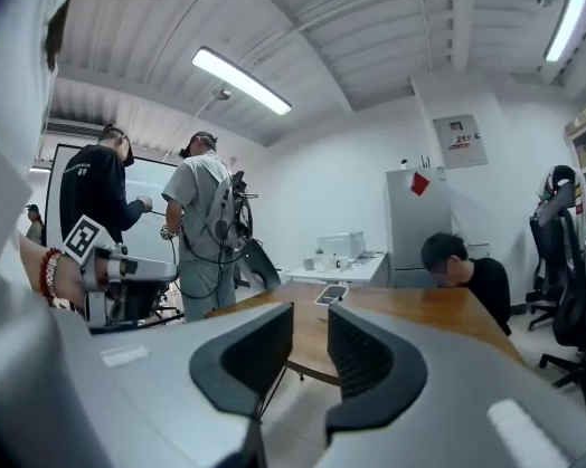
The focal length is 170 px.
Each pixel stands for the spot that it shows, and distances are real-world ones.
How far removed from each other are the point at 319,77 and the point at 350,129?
0.806 m

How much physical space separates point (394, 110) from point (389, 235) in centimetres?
167.5

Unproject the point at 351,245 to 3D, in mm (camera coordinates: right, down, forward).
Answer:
(469, 93, 1300)

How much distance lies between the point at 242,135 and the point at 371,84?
2184 mm

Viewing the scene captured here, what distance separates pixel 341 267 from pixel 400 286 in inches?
23.29

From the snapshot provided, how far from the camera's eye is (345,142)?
6.791ft

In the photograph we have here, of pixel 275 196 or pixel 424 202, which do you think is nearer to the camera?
pixel 424 202

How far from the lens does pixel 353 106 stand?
195.6 cm

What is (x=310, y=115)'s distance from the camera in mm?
2351

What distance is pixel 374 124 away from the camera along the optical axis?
180.3 cm

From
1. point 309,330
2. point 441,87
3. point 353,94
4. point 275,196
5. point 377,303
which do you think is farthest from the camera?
point 275,196

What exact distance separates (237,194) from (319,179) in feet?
5.359

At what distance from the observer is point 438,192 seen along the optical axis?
105.3cm

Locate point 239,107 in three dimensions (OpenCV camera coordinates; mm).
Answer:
(-840, -1879, 2123)

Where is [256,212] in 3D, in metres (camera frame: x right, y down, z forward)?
(-0.694, -0.400, 3.176)

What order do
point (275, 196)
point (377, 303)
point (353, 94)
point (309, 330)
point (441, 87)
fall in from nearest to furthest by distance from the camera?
point (309, 330)
point (377, 303)
point (441, 87)
point (353, 94)
point (275, 196)

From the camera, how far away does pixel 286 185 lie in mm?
2714

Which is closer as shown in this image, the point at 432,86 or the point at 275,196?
the point at 432,86

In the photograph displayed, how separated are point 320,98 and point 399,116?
1130mm

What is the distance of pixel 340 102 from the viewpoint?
5.903 ft

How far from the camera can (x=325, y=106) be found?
2121 millimetres

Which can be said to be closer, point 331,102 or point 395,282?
point 395,282

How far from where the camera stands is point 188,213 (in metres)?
0.853
